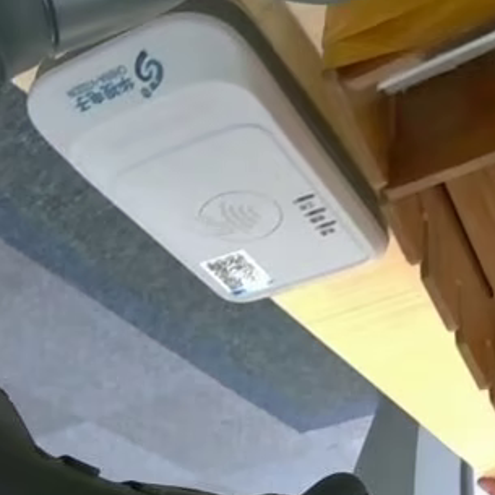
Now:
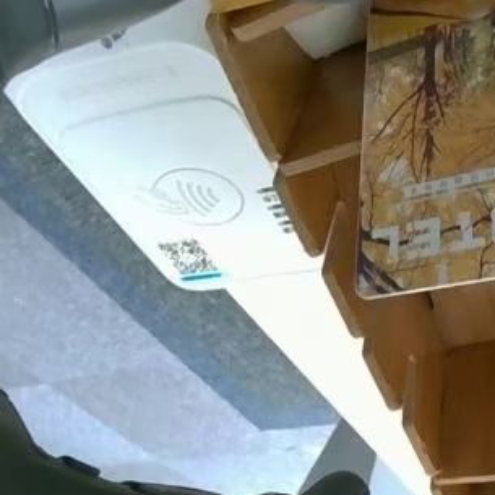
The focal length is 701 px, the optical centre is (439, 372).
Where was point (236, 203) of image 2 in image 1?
[275, 216]
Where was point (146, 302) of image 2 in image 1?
[171, 327]
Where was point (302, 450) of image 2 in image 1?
[343, 446]
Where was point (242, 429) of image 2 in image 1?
[283, 434]
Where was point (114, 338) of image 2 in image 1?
[145, 366]
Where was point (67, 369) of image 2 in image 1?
[105, 403]
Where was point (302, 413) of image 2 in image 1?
[338, 409]
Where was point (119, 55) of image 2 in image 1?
[159, 103]
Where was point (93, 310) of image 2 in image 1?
[121, 342]
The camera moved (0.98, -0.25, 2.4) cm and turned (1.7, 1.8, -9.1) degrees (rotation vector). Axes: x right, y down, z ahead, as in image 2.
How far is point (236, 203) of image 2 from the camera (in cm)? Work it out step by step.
In image 1: (275, 216)
Lens distortion: small
Without the rotation = (275, 216) rotated by (-1.7, -1.8, 9.1) degrees = (278, 211)
Parallax in x = 278 − 236 = 42 px
Pixels from centre = 278 − 439 = -161 px
Depth = (focal length × move right − pixels from centre × move ahead) / parallax = (701 × 0.98 − (-161) × 2.4) / 42 = (686.98 − (-386.4)) / 42 = 1073.38 / 42 = 25.6 cm
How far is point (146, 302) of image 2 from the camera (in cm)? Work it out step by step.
In image 1: (171, 327)
Lens distortion: small
Without the rotation = (171, 327) rotated by (-1.7, -1.8, 9.1) degrees = (155, 303)
Parallax in x = 155 − 146 = 9 px, too small to triangulate
Estimated depth ≈ 153.8 cm
